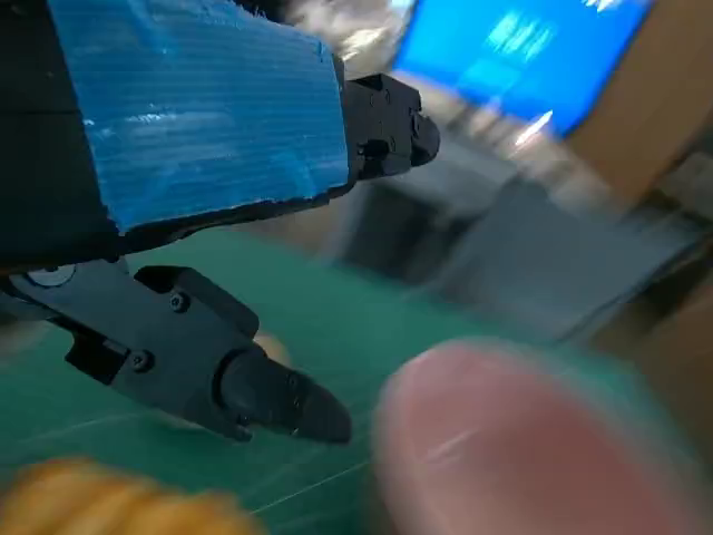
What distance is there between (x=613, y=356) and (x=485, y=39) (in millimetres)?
1646

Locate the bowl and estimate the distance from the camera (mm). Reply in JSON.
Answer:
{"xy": [536, 447], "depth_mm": 314}

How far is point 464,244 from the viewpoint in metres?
1.119

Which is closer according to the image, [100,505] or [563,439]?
[100,505]

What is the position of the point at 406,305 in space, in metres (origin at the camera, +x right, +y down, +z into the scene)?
(0.057, 0.040, 0.488)

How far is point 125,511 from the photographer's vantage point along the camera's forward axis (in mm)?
185

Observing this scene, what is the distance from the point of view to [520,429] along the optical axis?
1.043 feet

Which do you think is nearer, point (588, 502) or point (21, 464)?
point (21, 464)

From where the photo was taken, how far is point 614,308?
116.0 centimetres

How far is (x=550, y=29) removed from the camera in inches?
44.39

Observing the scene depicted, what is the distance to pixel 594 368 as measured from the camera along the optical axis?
52.8 cm

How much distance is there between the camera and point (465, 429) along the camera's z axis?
31.7 cm

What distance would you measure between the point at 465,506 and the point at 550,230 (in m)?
0.873

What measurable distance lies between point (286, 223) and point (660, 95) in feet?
9.477

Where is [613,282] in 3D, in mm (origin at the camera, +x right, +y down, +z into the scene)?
(656, 32, 1103)

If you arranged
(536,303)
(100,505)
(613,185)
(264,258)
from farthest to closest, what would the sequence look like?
1. (613,185)
2. (536,303)
3. (264,258)
4. (100,505)

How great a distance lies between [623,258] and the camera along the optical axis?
1.045 m

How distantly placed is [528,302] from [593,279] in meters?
0.168
